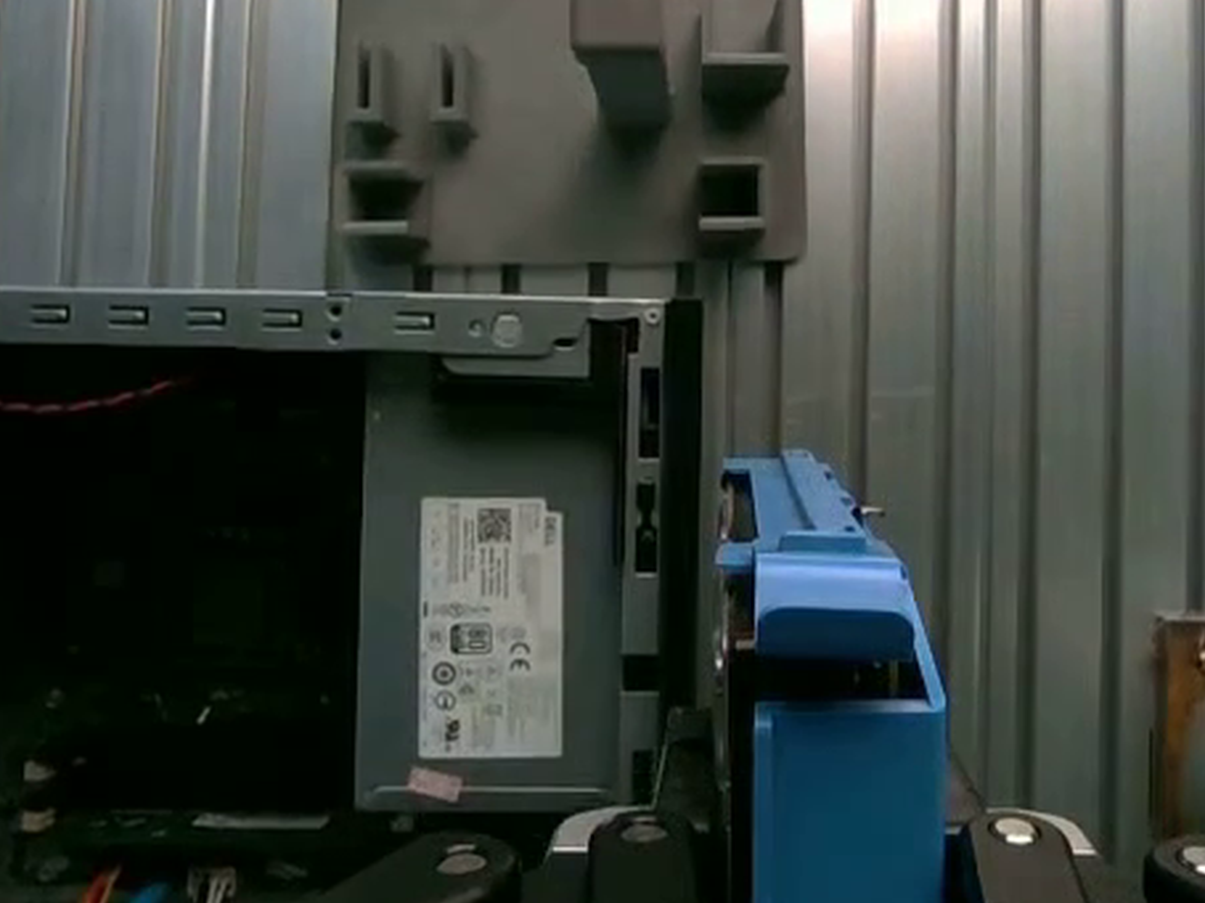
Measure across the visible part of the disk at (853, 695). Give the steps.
Real size ≈ 2.3 cm
Edges: (730, 700), (945, 692)
Size in pixels = √((945 − 730)² + (700 − 692)²) = 215 px
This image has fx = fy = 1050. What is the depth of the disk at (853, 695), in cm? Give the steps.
Depth = focal length × real size ÷ size in pixels = 1050 × 2.3 ÷ 215 = 11.2 cm
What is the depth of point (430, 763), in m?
0.310
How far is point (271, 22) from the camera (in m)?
0.474
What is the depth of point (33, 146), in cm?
46.7
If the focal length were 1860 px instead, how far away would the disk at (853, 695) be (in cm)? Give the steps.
Depth = focal length × real size ÷ size in pixels = 1860 × 2.3 ÷ 215 = 19.9 cm
